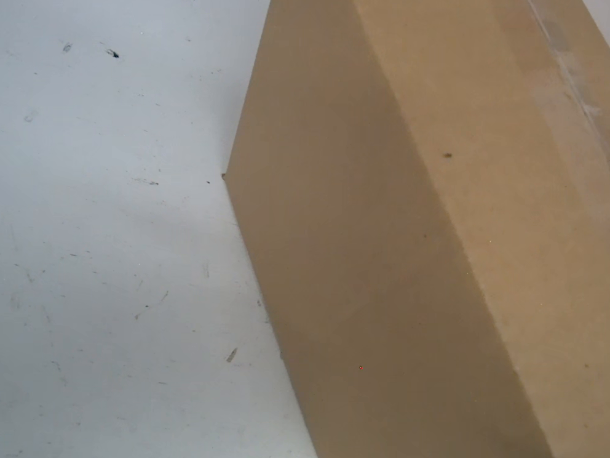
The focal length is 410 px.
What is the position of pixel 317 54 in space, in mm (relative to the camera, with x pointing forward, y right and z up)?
(148, 6, 55)

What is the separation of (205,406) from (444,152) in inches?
6.89

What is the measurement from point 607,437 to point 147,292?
0.705 feet

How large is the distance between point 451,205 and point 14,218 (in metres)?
0.222

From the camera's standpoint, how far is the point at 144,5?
316 mm

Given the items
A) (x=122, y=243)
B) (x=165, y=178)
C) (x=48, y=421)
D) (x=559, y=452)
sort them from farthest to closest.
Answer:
1. (x=165, y=178)
2. (x=122, y=243)
3. (x=48, y=421)
4. (x=559, y=452)

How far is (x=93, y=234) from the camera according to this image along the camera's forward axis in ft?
0.790

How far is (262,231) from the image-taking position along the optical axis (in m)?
0.230

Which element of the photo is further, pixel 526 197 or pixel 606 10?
pixel 606 10

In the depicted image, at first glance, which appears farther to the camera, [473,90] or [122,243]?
[122,243]

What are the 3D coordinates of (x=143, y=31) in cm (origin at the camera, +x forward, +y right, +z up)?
(30.7, -10.4, 12.1)

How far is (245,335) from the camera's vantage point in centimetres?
23.9

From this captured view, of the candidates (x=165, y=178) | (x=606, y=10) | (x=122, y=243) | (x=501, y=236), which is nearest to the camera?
(x=501, y=236)

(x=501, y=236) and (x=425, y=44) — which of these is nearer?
(x=501, y=236)

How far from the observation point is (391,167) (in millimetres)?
121

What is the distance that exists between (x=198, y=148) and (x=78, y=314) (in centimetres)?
11.5

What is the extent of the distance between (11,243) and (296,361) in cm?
15.0

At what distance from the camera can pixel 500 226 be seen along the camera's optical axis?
10.6 centimetres

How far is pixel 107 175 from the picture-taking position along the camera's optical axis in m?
0.257

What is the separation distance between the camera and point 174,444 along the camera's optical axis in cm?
20.8

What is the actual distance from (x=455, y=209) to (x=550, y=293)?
33mm

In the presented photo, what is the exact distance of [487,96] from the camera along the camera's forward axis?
126 millimetres

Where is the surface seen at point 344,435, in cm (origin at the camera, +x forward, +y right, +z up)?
(18.2, 1.8, -8.8)
